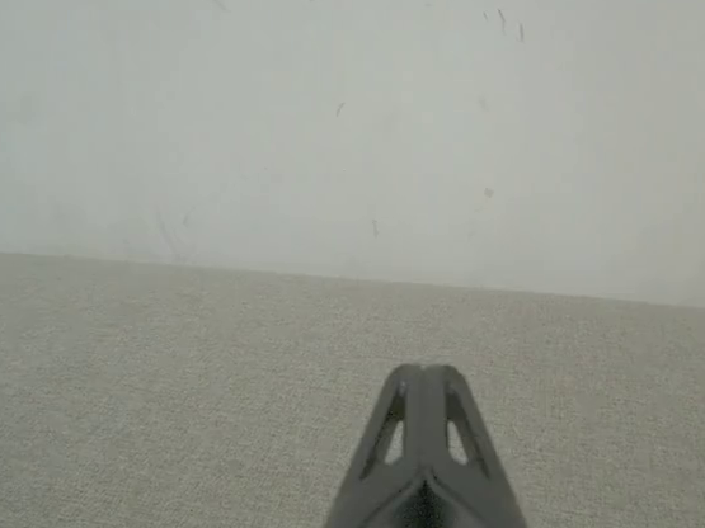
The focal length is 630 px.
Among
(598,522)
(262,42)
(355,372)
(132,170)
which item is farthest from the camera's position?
(132,170)

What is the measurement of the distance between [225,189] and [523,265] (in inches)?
13.57

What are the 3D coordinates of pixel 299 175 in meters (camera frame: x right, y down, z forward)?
(-0.056, -0.094, 0.697)

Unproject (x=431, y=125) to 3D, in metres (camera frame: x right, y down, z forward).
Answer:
(0.078, -0.136, 0.621)

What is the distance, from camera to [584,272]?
640 millimetres

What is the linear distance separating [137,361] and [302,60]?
0.345 metres

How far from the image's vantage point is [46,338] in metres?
0.475

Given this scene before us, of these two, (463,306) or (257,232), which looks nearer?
(463,306)

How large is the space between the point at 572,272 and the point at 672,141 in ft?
0.541

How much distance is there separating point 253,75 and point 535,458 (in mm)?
489

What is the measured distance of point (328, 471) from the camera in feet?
1.046

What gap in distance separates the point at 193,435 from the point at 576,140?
1.419ft

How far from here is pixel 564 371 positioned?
1.271 feet

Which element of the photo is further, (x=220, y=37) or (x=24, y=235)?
(x=24, y=235)

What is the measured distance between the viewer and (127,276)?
0.578 m

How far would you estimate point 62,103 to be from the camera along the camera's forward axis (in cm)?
75.0

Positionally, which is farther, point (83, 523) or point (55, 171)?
point (55, 171)

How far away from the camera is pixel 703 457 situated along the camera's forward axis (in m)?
0.308

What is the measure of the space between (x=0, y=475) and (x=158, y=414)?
0.268 feet

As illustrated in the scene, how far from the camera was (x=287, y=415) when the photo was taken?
0.364 metres

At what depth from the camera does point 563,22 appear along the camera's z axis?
539 millimetres

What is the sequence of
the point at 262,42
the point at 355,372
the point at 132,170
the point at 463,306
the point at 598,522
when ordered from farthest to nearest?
the point at 132,170 → the point at 262,42 → the point at 463,306 → the point at 355,372 → the point at 598,522

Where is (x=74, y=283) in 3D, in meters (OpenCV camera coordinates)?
(-0.237, 0.018, 0.569)
